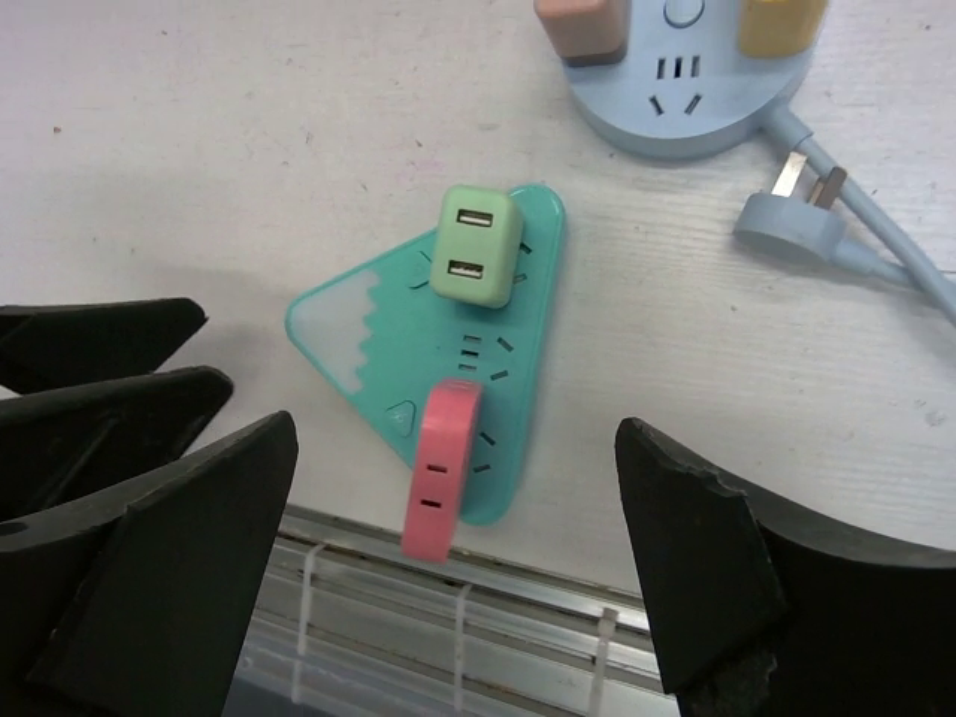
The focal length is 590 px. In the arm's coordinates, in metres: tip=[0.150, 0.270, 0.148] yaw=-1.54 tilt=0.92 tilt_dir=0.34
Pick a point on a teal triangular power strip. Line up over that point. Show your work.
Teal triangular power strip: at (380, 335)
Going straight down, the gripper lands at: (571, 396)
Offset right in the picture ~ -0.075 m
Offset up in the picture ~ 0.027 m
Picture right, in the arm's axes = (cos(yaw), sin(yaw)) = (cos(-1.54), sin(-1.54)) = (0.031, -1.000)
Picture up, in the arm's axes = (-sin(yaw), cos(yaw)) = (1.000, 0.031)
Move = offset right * picture right + offset up * picture up = -0.075 * (0.031, -1.000) + 0.027 * (1.000, 0.031) = (0.025, 0.076) m
Goal = tip + move = (0.150, 0.270) + (0.025, 0.076) = (0.175, 0.346) m
Distance to move = sqrt(0.025**2 + 0.076**2) = 0.080 m
Lined up before moving (within 0.02 m)? 0.080 >= 0.02, so no
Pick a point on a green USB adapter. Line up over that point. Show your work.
Green USB adapter: at (480, 223)
Going straight down, the gripper lands at: (571, 396)
Offset right in the picture ~ -0.014 m
Offset up in the picture ~ 0.064 m
Picture right, in the arm's axes = (cos(yaw), sin(yaw)) = (cos(-1.54), sin(-1.54)) = (0.031, -1.000)
Picture up, in the arm's axes = (-sin(yaw), cos(yaw)) = (1.000, 0.031)
Move = offset right * picture right + offset up * picture up = -0.014 * (0.031, -1.000) + 0.064 * (1.000, 0.031) = (0.064, 0.016) m
Goal = tip + move = (0.150, 0.270) + (0.064, 0.016) = (0.214, 0.286) m
Distance to move = sqrt(0.064**2 + 0.016**2) = 0.066 m
Lined up before moving (within 0.02 m)? 0.066 >= 0.02, so no
